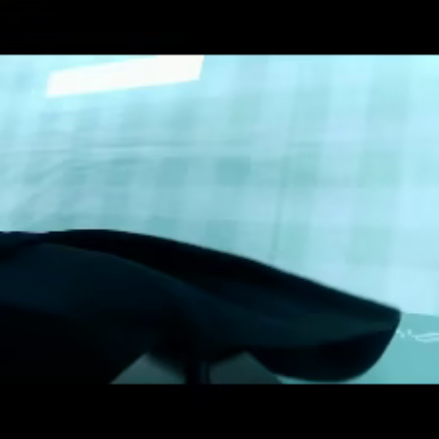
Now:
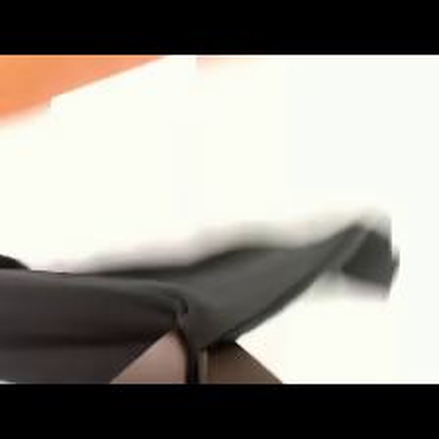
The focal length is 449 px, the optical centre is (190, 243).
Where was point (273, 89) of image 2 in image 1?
out of view
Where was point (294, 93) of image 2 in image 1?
out of view
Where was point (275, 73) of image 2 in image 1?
out of view
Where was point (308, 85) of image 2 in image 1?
out of view
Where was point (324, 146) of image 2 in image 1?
out of view
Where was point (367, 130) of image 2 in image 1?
out of view
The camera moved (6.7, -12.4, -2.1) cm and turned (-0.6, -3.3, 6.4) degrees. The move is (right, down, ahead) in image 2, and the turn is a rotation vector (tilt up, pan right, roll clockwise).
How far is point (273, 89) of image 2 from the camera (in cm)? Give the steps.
In image 1: out of view, so can't triangulate
Estimated depth ≈ 47.9 cm
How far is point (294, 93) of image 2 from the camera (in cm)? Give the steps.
In image 1: out of view, so can't triangulate
Estimated depth ≈ 46.6 cm
